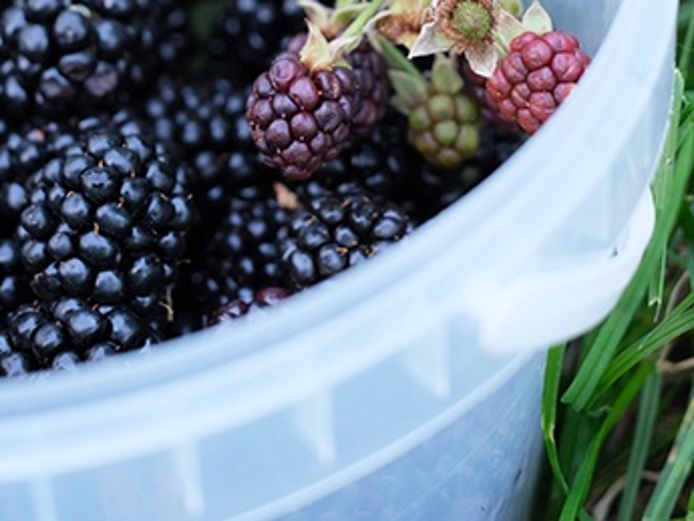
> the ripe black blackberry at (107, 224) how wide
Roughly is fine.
0.02 meters
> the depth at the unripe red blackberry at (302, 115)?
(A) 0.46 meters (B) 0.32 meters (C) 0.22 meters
B
